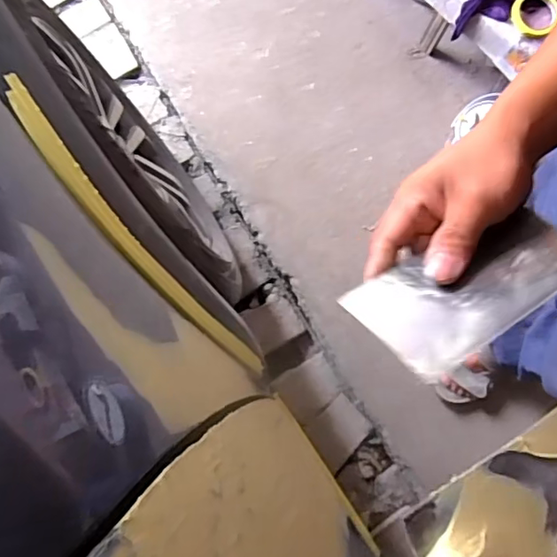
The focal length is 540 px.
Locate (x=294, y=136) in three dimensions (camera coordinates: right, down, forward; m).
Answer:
(0.043, -0.361, 1.298)

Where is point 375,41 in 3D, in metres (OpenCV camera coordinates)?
(0.256, -0.627, 1.298)

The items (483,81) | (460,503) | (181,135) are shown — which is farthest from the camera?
(181,135)

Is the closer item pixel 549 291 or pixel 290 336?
pixel 549 291

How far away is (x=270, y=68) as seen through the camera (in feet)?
4.356

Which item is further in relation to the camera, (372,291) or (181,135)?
(181,135)

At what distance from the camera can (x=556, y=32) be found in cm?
32.3

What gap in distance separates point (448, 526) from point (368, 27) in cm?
129.5

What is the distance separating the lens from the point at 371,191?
49.23 inches

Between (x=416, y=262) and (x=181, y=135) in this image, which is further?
(x=181, y=135)

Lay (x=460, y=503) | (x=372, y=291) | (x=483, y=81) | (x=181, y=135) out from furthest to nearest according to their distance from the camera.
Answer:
(x=181, y=135) → (x=483, y=81) → (x=372, y=291) → (x=460, y=503)

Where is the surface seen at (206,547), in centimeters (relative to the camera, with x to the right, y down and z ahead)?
(-3.4, 13.4, 32.3)

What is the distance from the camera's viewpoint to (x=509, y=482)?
0.906ft

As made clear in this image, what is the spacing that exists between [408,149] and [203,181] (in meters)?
0.520

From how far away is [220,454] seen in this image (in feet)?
1.316

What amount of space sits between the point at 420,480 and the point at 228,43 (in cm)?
113.1

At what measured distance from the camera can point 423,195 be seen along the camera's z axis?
324 millimetres

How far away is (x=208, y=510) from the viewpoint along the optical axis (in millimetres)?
345

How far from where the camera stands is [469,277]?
31.6 cm

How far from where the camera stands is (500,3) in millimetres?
990

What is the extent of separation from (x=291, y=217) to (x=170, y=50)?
1.868 ft

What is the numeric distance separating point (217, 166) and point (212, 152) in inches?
1.47

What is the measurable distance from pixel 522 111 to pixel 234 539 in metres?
0.309
